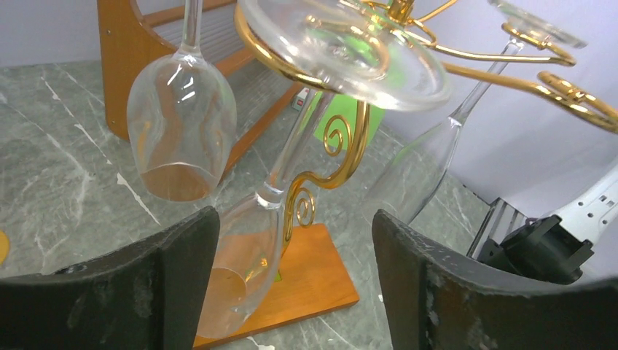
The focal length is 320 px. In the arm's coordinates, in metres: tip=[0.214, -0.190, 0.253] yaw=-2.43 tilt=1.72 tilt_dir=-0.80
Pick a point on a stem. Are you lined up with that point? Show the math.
Stem: pixel (514, 47)
Spot straight below the gripper: (295, 213)
Gap right in the picture ≈ 0.127 m
Gap up in the picture ≈ 0.123 m
Picture right, in the arm's axes = (cos(yaw), sin(yaw)) = (cos(-2.43), sin(-2.43)) = (-0.757, -0.653)
Picture up, in the arm's axes = (-sin(yaw), cos(yaw)) = (0.653, -0.757)
Move = gap right × picture right + gap up × picture up = 0.127 × (-0.757, -0.653) + 0.123 × (0.653, -0.757) = (-0.016, -0.176) m
Target = tip + move = (0.214, -0.190) + (-0.016, -0.176) = (0.198, -0.366) m
Distance to move = √((-0.016)² + (-0.176)²) = 0.177 m
Lined up (within 0.02 m)? 0.177 ≥ 0.02, so no
